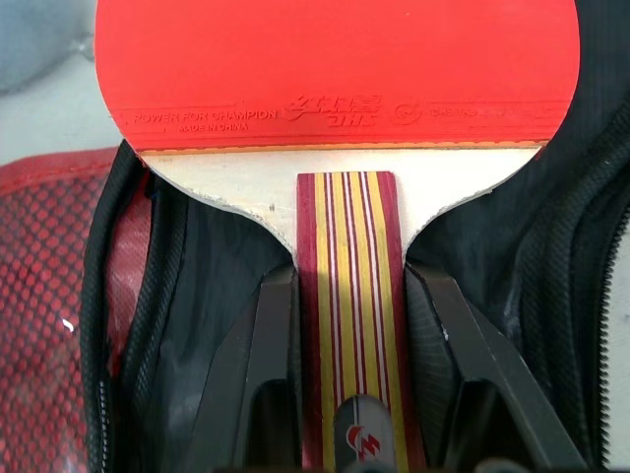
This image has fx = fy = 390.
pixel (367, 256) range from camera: 86 mm.
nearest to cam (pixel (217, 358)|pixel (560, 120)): Pixel (217, 358).
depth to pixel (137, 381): 102 mm.
